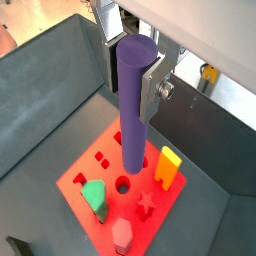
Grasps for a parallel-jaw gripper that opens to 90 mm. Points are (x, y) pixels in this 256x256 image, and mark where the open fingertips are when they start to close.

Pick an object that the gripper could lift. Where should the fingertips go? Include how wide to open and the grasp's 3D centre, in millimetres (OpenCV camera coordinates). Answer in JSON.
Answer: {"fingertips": [[81, 209], [111, 188]], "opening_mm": 61, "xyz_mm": [-54, 102, 296]}

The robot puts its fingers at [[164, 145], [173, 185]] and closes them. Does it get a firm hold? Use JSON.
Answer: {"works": true}

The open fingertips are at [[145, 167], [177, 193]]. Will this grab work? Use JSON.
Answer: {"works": false, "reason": "misses"}

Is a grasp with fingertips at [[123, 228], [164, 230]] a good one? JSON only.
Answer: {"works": false, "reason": "slips"}

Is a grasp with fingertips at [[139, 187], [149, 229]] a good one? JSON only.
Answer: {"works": true}

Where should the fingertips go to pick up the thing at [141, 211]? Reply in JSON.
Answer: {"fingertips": [[132, 201], [157, 215]]}

